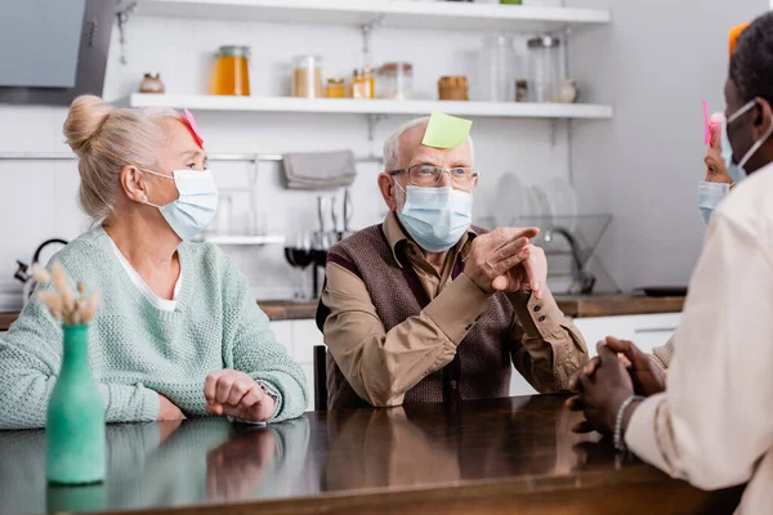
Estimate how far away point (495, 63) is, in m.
4.359
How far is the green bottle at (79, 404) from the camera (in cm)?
123.9
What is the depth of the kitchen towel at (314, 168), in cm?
407.4
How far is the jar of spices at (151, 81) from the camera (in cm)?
381.1
